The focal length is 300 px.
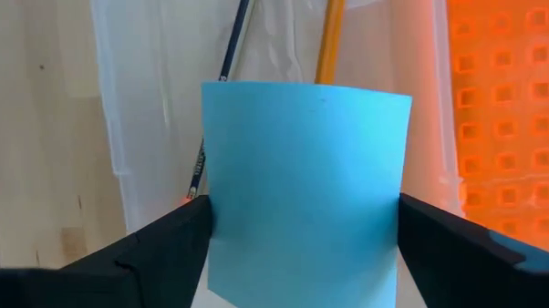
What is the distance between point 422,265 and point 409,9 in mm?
121

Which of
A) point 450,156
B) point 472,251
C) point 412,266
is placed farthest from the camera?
point 450,156

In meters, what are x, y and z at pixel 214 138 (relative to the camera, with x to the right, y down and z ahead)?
(-0.019, -0.005, 0.094)

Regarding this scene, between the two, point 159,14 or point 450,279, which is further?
point 159,14

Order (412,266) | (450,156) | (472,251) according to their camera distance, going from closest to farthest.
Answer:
1. (472,251)
2. (412,266)
3. (450,156)

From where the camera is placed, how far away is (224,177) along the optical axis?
0.301 ft

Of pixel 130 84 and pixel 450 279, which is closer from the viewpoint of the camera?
pixel 450 279

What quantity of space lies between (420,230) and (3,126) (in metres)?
0.203

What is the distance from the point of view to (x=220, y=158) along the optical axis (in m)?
0.093

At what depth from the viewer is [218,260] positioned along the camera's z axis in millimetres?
98

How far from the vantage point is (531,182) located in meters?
0.147

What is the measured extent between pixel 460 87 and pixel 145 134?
6.35 inches

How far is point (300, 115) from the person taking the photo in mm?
78

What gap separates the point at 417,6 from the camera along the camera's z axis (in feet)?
0.471

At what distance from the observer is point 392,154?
8.9 cm

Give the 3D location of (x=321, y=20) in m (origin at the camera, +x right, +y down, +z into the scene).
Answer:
(0.023, -0.067, 0.147)

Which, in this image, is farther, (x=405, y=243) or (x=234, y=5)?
(x=234, y=5)

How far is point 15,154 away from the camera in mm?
158

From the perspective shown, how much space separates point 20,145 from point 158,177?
7.6 centimetres

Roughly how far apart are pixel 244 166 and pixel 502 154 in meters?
0.137

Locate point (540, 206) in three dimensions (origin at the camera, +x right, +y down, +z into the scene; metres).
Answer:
(0.136, 0.027, 0.148)

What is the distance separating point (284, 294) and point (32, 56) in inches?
6.81

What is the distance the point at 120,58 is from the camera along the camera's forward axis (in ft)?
0.503
